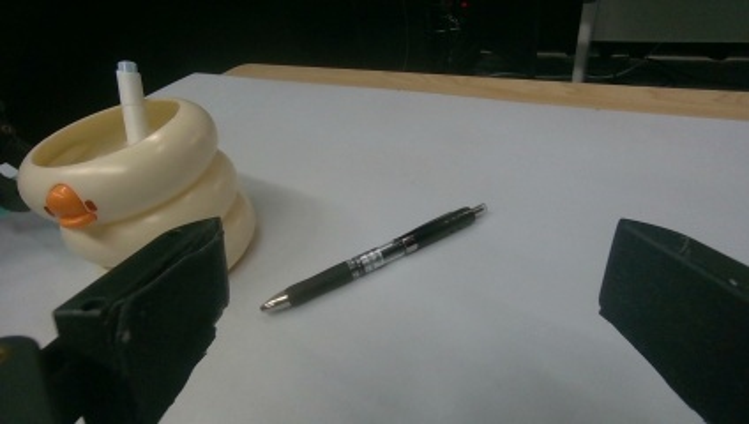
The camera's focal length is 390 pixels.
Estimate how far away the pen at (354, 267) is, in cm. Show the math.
Actual size ≈ 14.8 cm
Edge pixels: (263, 310), (484, 208)
Size in the image = √((484 − 263)² + (310 − 208)²) = 243 px
Depth = focal length × actual size ÷ size in the image = 390 × 14.8 ÷ 243 = 23.8 cm
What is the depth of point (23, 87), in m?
0.52
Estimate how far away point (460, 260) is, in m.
0.23
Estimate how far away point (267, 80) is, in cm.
54.5
